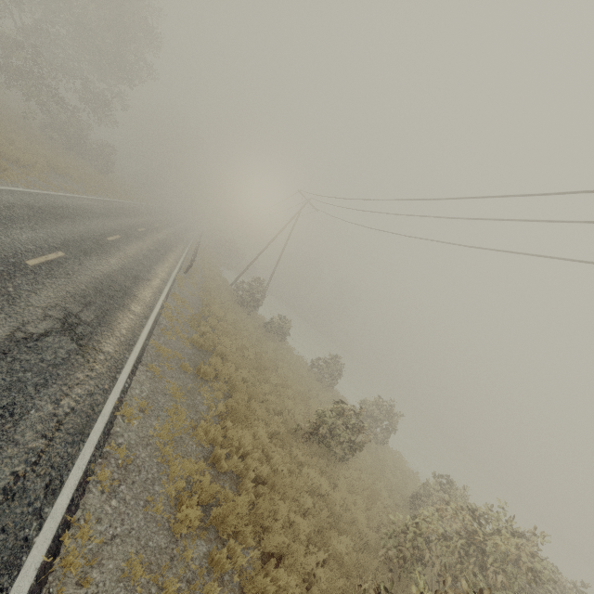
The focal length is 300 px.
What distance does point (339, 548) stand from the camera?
7258mm

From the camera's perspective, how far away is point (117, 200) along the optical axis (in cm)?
2733

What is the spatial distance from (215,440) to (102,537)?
12.2 feet

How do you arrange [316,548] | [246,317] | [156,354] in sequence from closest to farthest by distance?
1. [316,548]
2. [156,354]
3. [246,317]

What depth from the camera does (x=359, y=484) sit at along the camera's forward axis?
11445mm

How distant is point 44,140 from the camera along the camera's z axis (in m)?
26.5

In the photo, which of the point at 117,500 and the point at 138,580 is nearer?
the point at 138,580

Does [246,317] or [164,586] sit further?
[246,317]

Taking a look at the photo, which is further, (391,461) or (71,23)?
(71,23)

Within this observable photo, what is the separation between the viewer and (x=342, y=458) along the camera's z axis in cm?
1155

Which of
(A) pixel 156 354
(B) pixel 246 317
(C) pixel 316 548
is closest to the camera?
(C) pixel 316 548

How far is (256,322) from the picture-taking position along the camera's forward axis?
2384cm

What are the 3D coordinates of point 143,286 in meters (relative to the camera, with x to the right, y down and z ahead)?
(-6.87, -0.48, 13.29)

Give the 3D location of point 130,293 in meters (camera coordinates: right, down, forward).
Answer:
(-6.52, -0.13, 11.62)

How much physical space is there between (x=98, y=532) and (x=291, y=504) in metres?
4.85

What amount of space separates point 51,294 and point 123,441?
4695 millimetres
